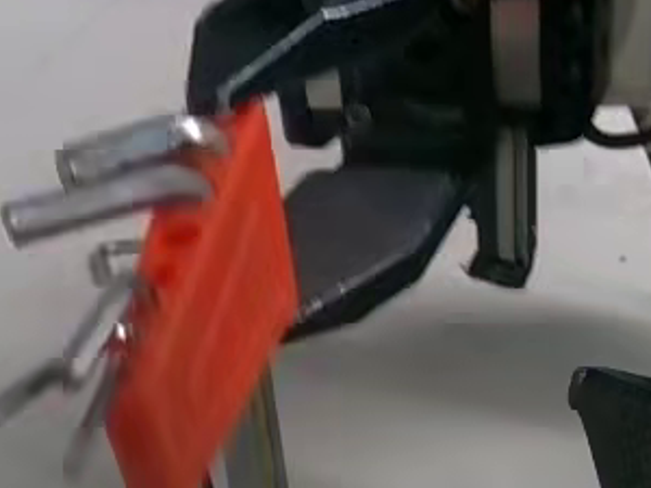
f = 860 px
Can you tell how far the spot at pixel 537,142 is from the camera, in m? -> About 0.167m.
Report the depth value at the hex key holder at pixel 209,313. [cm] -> About 9.5cm.
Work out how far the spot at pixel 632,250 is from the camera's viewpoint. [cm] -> About 39.1cm.
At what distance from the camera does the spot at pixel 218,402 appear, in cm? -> About 9.8cm.
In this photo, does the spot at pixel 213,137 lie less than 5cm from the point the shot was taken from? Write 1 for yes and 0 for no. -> 0
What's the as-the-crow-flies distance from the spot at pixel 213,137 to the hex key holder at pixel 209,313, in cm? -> About 2.1cm.
